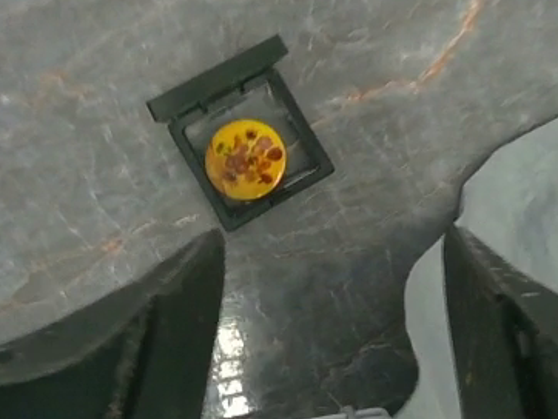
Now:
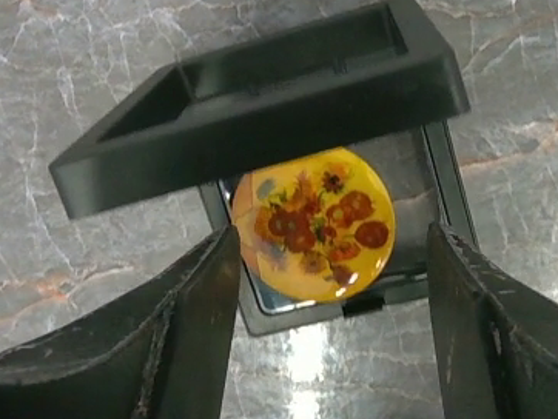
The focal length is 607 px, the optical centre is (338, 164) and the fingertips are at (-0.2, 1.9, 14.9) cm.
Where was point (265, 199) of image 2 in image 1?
[221, 152]
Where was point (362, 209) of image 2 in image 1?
[267, 143]
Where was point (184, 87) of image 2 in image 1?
[170, 113]
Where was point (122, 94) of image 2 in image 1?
[137, 130]
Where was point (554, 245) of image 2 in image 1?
[364, 151]
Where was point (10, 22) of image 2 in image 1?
[74, 107]
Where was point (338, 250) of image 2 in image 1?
[261, 166]
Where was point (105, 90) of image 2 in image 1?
[128, 129]
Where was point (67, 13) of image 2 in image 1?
[102, 97]
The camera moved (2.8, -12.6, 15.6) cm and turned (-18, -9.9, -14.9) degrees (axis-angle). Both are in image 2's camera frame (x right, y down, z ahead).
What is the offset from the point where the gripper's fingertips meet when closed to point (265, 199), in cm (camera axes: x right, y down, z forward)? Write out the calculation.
Same point in image 1: (221, 152)
Lens distortion: small
Corrected for the turn = (221, 152) rotated by (18, 9.9, 14.9) degrees = (356, -61)
Parallax in y = -61 - 199 = -260 px
Pixels from centre = -61 - 164 = -225 px
Depth = (focal length * move down - pixels from centre * move ahead) / parallax = (607 * (-12.6) - (-225) * 15.6) / (-260) = (-7648.2 - (-3510)) / (-260) = -4138.2 / (-260) = 15.9 cm
Right of the camera = (x - centre x) * depth / focal length = (265 - 338) * 15.9 / 607 = -1.9 cm
Down from the camera = (y - centre y) * depth / focal length = (199 - 164) * 15.9 / 607 = 0.9 cm
From the fingertips = (right, down, depth) - fingertips = (-1.9, 0.9, 15.9) - (-0.2, 1.9, 14.9) = (-1.7, -1.0, 1.0) cm
Is that point where the fingertips would close? maybe
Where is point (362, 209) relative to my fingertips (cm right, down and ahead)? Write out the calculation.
Same point in image 1: (267, 143)
Lens distortion: small
Corrected for the turn = (267, 143) rotated by (18, 9.9, 14.9) degrees = (405, -59)
Parallax in y = -59 - 209 = -268 px
Pixels from centre = -59 - 164 = -223 px
Depth = (focal length * move down - pixels from centre * move ahead) / parallax = (607 * (-12.6) - (-223) * 15.6) / (-268) = (-7648.2 - (-3478.8)) / (-268) = -4169.4 / (-268) = 15.6 cm
Right of the camera = (x - centre x) * depth / focal length = (362 - 338) * 15.6 / 607 = 0.6 cm
Down from the camera = (y - centre y) * depth / focal length = (209 - 164) * 15.6 / 607 = 1.2 cm
From the fingertips = (right, down, depth) - fingertips = (0.6, 1.2, 15.6) - (-0.2, 1.9, 14.9) = (0.8, -0.7, 0.7) cm
Is that point where the fingertips would close? maybe
